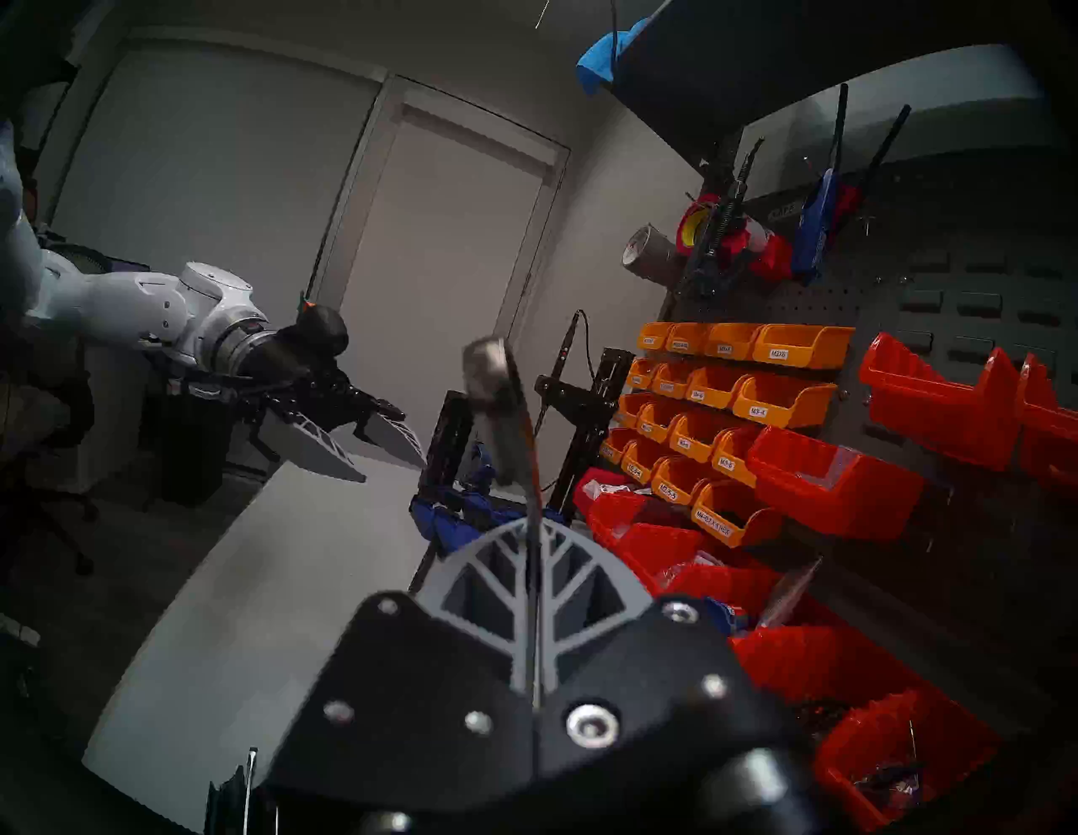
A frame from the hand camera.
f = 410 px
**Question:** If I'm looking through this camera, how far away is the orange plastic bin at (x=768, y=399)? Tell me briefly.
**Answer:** Roughly 0.531m.

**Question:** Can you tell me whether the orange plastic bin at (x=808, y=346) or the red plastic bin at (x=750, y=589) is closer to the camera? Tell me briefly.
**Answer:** The red plastic bin, I think.

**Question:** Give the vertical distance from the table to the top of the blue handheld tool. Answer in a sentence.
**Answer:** Its top is 0.662m up.

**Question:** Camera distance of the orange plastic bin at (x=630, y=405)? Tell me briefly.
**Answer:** About 0.784m from the camera.

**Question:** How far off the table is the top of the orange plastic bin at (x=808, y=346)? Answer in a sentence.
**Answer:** Its top is 0.455m up.

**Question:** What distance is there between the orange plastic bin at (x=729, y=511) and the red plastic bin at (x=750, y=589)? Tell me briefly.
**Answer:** About 0.139m.

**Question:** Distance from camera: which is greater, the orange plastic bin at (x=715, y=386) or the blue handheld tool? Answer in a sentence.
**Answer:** The orange plastic bin is more distant.

